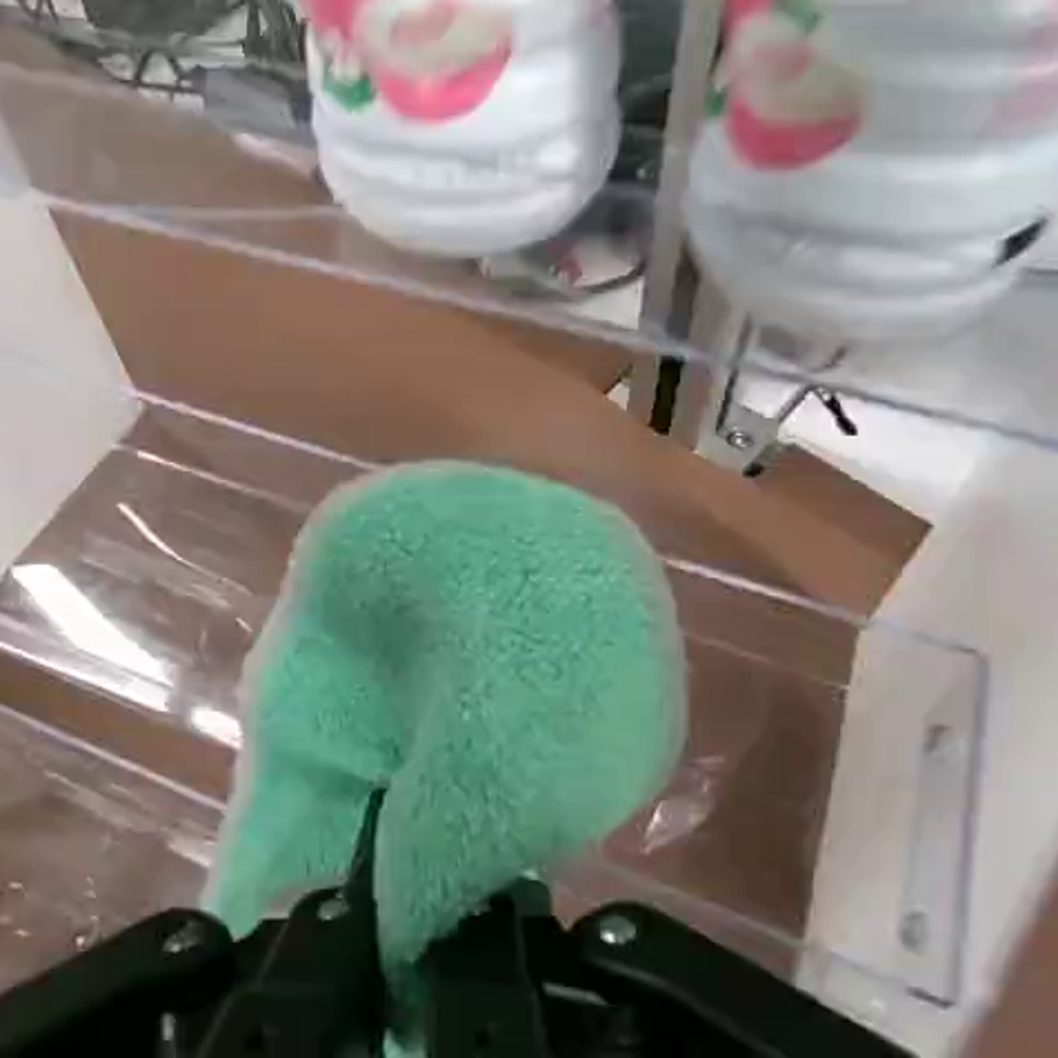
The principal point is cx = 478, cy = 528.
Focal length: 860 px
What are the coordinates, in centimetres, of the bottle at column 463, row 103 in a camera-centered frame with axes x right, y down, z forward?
(-0.3, -7.0, 14.2)
